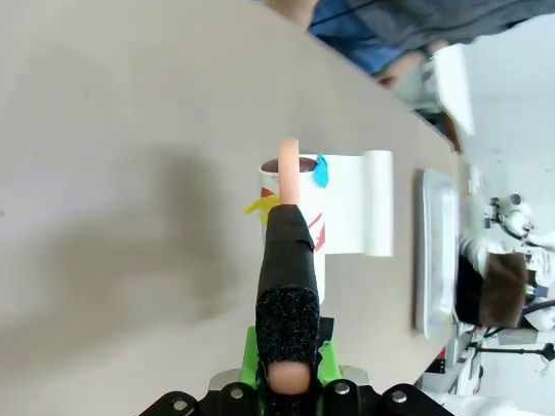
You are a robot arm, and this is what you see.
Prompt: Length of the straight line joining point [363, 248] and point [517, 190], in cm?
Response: approx. 337.2 centimetres

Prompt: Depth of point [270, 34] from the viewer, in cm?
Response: approx. 37.3 centimetres

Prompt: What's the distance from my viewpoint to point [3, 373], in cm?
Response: approx. 16.5 centimetres

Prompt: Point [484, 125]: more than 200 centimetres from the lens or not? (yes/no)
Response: yes

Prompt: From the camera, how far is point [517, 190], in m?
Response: approx. 2.969 metres

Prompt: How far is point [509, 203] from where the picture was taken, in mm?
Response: approx. 1701 millimetres

